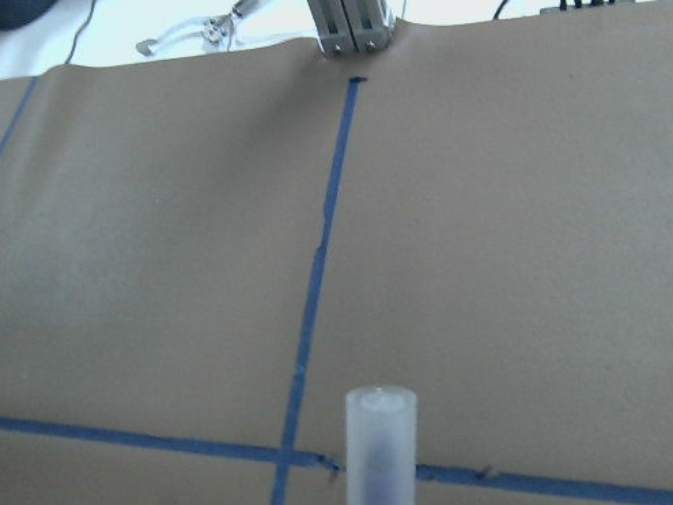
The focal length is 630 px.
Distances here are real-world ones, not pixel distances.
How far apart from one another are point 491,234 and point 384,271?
82mm

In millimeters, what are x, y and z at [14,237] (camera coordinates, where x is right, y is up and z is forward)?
(-312, 14, 603)

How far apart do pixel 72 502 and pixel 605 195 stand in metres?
0.438

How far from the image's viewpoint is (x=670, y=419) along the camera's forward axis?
36.3cm

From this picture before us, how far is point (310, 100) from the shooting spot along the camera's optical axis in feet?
1.925

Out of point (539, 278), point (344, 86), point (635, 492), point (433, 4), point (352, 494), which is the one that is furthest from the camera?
point (433, 4)

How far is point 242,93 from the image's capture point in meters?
0.618

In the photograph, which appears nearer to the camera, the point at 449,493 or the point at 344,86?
the point at 449,493

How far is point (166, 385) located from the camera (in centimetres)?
46.8

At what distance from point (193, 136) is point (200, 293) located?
0.178 meters

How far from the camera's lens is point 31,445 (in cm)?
47.2

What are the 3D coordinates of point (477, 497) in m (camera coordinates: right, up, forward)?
(0.084, -0.145, 0.368)

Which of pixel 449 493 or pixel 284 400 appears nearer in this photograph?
pixel 449 493

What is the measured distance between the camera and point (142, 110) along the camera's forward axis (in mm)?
649

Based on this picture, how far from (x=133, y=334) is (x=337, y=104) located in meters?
0.268

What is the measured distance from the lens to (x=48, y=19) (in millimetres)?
997

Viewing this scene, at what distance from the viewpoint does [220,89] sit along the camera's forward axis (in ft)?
2.071

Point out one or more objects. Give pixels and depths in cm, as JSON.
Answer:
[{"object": "purple pen", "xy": [381, 497], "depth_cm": 14.5}]
